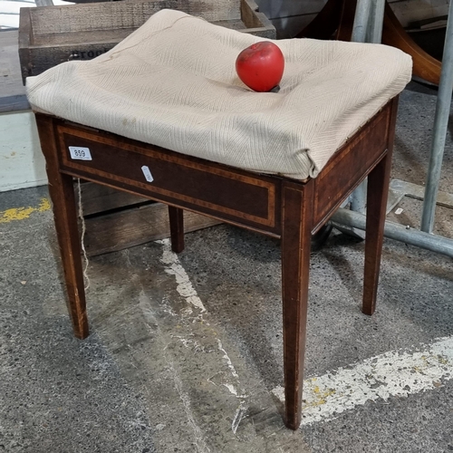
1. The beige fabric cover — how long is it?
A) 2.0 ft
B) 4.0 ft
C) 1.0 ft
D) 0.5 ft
A)
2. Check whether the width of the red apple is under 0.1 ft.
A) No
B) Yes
A)
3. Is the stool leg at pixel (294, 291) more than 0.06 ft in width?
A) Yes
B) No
A)
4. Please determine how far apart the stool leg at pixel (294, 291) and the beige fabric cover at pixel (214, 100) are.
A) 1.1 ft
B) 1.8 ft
A)
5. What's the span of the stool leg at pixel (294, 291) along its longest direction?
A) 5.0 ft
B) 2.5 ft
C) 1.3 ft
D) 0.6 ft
C)
